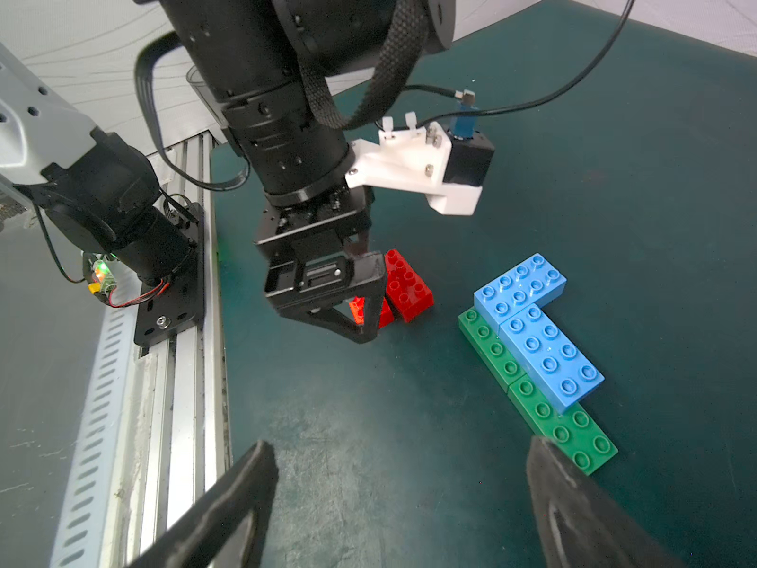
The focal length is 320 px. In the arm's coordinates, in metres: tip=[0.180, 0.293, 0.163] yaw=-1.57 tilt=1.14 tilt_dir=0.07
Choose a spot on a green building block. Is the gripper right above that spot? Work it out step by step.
Green building block: at (482, 338)
Where the gripper would land: (427, 514)
Error right in the picture ~ 0.054 m
Error up in the picture ~ 0.109 m
Picture right, in the arm's axes = (cos(yaw), sin(yaw)) = (cos(-1.57), sin(-1.57)) = (0.001, -1.000)
Picture up, in the arm's axes = (-sin(yaw), cos(yaw)) = (1.000, 0.001)
Move = error right * picture right + error up * picture up = 0.054 * (0.001, -1.000) + 0.109 * (1.000, 0.001) = (0.109, -0.054) m
New position = tip + move = (0.180, 0.293) + (0.109, -0.054) = (0.289, 0.239) m
Length of the move = sqrt(0.109**2 + (-0.054)**2) = 0.122 m
Lined up (within 0.02 m)? 0.122 >= 0.02, so no
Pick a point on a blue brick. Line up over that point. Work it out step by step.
Blue brick: at (555, 363)
Where the gripper would land: (427, 514)
Error right in the picture ~ 0.095 m
Error up in the picture ~ 0.076 m
Picture right, in the arm's axes = (cos(yaw), sin(yaw)) = (cos(-1.57), sin(-1.57)) = (0.001, -1.000)
Picture up, in the arm's axes = (-sin(yaw), cos(yaw)) = (1.000, 0.001)
Move = error right * picture right + error up * picture up = 0.095 * (0.001, -1.000) + 0.076 * (1.000, 0.001) = (0.076, -0.095) m
New position = tip + move = (0.180, 0.293) + (0.076, -0.095) = (0.256, 0.198) m
Length of the move = sqrt(0.076**2 + (-0.095)**2) = 0.122 m
Lined up before the move (within 0.02 m)? 0.122 >= 0.02, so no
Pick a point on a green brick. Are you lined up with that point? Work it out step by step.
Green brick: at (571, 429)
Where the gripper would land: (427, 514)
Error right in the picture ~ 0.101 m
Error up in the picture ~ 0.043 m
Picture right, in the arm's axes = (cos(yaw), sin(yaw)) = (cos(-1.57), sin(-1.57)) = (0.001, -1.000)
Picture up, in the arm's axes = (-sin(yaw), cos(yaw)) = (1.000, 0.001)
Move = error right * picture right + error up * picture up = 0.101 * (0.001, -1.000) + 0.043 * (1.000, 0.001) = (0.043, -0.101) m
New position = tip + move = (0.180, 0.293) + (0.043, -0.101) = (0.223, 0.192) m
Length of the move = sqrt(0.043**2 + (-0.101)**2) = 0.110 m
Lined up (within 0.02 m)? 0.110 >= 0.02, so no
